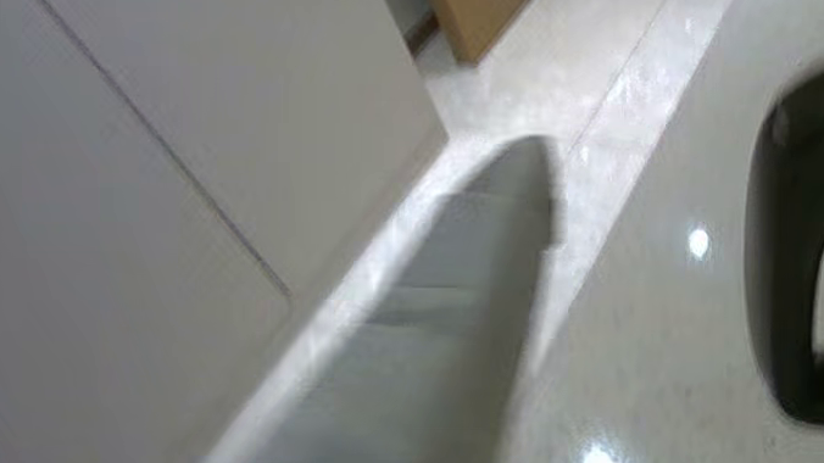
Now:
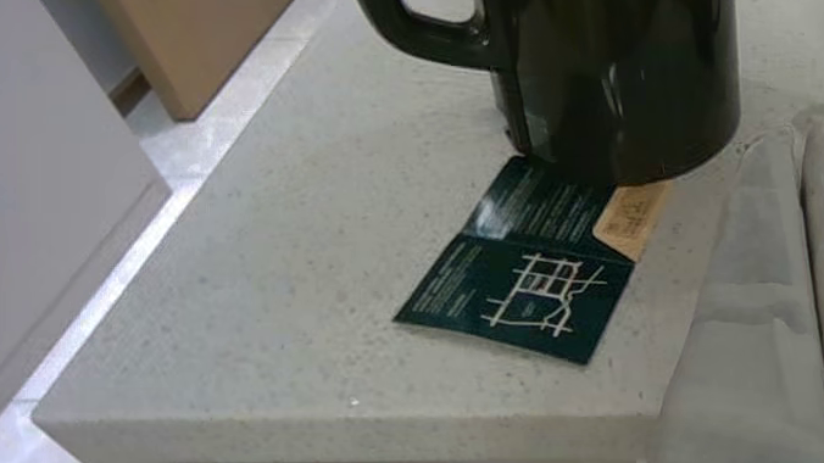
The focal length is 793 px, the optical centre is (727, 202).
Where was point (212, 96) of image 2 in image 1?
[494, 42]
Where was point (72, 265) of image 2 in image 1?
[364, 203]
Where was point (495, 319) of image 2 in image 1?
out of view
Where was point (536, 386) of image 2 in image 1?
out of view
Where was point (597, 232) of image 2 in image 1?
out of view
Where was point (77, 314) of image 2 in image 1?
[363, 248]
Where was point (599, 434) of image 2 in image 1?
out of view
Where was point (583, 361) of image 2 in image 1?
out of view
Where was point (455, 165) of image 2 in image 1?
out of view
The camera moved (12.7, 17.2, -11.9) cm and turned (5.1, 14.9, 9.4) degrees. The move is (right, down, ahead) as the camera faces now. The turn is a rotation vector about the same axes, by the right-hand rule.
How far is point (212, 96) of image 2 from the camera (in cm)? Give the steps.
Match in image 1: (494, 42)
Lens distortion: small
With the camera's turn undone = (494, 42) rotated by (-5.1, -14.9, -9.4) degrees = (230, 162)
Disparity in y = 162 - 96 = 66 px
Pixels from centre = 162 - 202 = -40 px
Depth = (focal length * move down - pixels from centre * move ahead) / disparity = (793 * 17.2 - (-40) * (-11.9)) / 66 = (13639.6 - 476) / 66 = 13163.6 / 66 = 199.4 cm
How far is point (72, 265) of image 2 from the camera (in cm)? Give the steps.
Match in image 1: (364, 203)
Lens distortion: too large to triangulate
Depth by eye: about 148.2 cm
